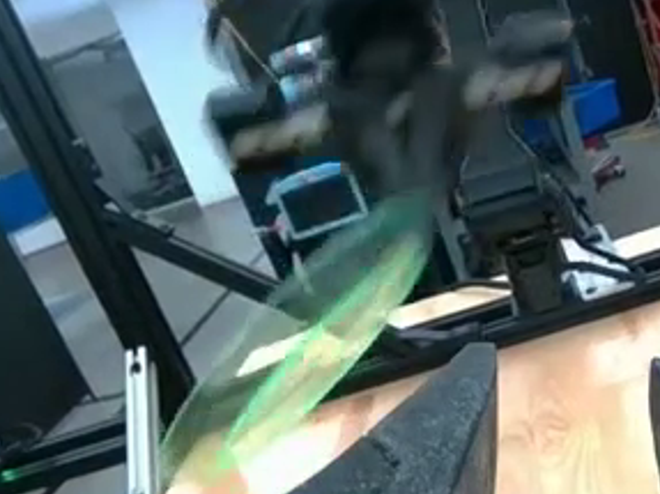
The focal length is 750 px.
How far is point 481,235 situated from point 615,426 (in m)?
0.22

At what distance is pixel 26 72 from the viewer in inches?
26.32

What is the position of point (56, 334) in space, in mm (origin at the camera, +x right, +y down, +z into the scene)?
(-1157, 381, 3578)

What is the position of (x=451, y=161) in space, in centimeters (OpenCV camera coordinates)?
(6.3, -4.3, 37.8)

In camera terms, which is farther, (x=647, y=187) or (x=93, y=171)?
(x=647, y=187)

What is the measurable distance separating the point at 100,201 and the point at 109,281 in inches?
2.81

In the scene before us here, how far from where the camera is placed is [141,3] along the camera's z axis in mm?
4838

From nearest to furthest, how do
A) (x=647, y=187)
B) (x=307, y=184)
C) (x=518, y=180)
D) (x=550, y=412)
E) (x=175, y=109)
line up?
(x=550, y=412)
(x=518, y=180)
(x=307, y=184)
(x=647, y=187)
(x=175, y=109)

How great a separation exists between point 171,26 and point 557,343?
4603mm

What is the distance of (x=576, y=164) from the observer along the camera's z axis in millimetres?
2761

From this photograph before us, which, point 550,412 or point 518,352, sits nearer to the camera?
point 550,412

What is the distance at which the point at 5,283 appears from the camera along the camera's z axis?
340.1cm

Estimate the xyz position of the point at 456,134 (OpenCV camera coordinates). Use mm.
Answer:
(65, -58, 379)

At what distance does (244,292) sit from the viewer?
2.259 ft

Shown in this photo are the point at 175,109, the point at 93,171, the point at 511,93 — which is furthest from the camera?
the point at 175,109

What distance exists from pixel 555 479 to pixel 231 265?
1.147 ft

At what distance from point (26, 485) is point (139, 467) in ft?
0.61

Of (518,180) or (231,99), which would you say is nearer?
(231,99)

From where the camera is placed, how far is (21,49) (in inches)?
26.31

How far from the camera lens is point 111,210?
68.7cm

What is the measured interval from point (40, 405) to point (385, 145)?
322.1cm

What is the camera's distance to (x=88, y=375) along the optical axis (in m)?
3.68

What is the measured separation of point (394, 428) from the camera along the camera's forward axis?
7.9cm
